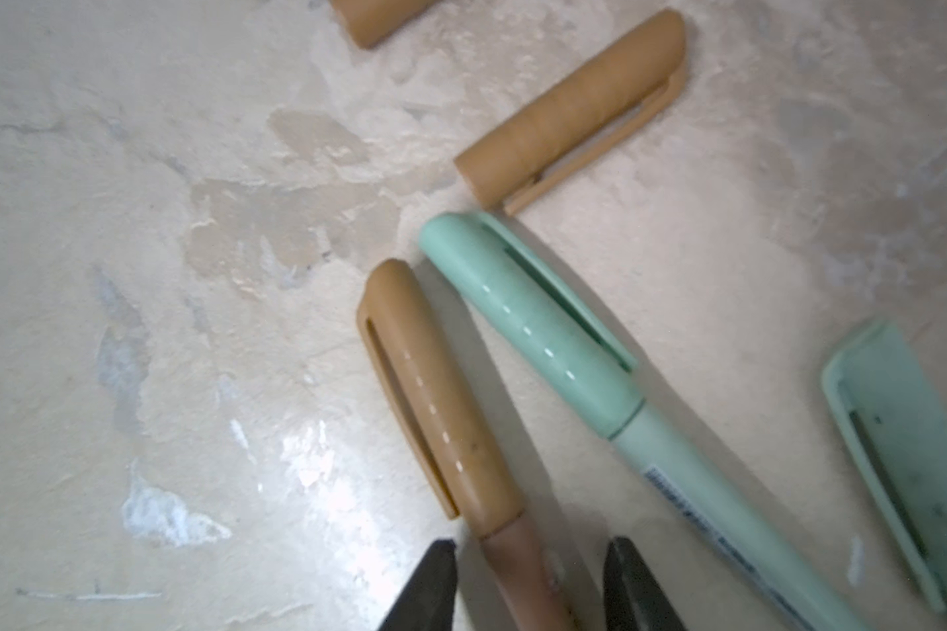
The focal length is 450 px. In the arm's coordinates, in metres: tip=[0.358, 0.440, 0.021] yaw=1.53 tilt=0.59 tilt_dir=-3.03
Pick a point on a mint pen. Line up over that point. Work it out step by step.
Mint pen: pixel (693, 475)
Spot straight below the gripper: (525, 572)
Gap right in the image ~ 0.033 m
Gap up in the image ~ 0.020 m
Image right, in the arm's axes = (cos(yaw), sin(yaw)) = (cos(1.53), sin(1.53)) = (0.041, 0.999)
Image up, in the arm's axes = (-sin(yaw), cos(yaw)) = (-0.999, 0.041)
Move = gap right * image right + gap up * image up = 0.033 * (0.041, 0.999) + 0.020 * (-0.999, 0.041) = (-0.019, 0.034) m
Target = tip + move = (0.358, 0.440) + (-0.019, 0.034) = (0.339, 0.474) m
Length of the move = sqrt((-0.019)**2 + 0.034**2) = 0.039 m
Lined up before the move (within 0.02 m)? 0.039 >= 0.02, so no
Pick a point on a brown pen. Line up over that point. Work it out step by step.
Brown pen: pixel (544, 619)
Spot straight below the gripper: (525, 572)
Gap right in the image ~ 0.004 m
Gap up in the image ~ -0.007 m
Image right, in the arm's axes = (cos(yaw), sin(yaw)) = (cos(1.53), sin(1.53)) = (0.041, 0.999)
Image up, in the arm's axes = (-sin(yaw), cos(yaw)) = (-0.999, 0.041)
Move = gap right * image right + gap up * image up = 0.004 * (0.041, 0.999) + (-0.007) * (-0.999, 0.041) = (0.007, 0.004) m
Target = tip + move = (0.358, 0.440) + (0.007, 0.004) = (0.365, 0.444) m
Length of the move = sqrt(0.007**2 + 0.004**2) = 0.008 m
Lined up before the move (within 0.02 m)? 0.008 < 0.02, so yes
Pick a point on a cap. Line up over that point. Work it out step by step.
Cap: pixel (438, 399)
Spot straight below the gripper: (525, 572)
Gap right in the image ~ -0.017 m
Gap up in the image ~ 0.034 m
Image right, in the arm's axes = (cos(yaw), sin(yaw)) = (cos(1.53), sin(1.53)) = (0.041, 0.999)
Image up, in the arm's axes = (-sin(yaw), cos(yaw)) = (-0.999, 0.041)
Move = gap right * image right + gap up * image up = -0.017 * (0.041, 0.999) + 0.034 * (-0.999, 0.041) = (-0.035, -0.016) m
Target = tip + move = (0.358, 0.440) + (-0.035, -0.016) = (0.323, 0.424) m
Length of the move = sqrt((-0.035)**2 + (-0.016)**2) = 0.038 m
Lined up before the move (within 0.02 m)? 0.038 >= 0.02, so no
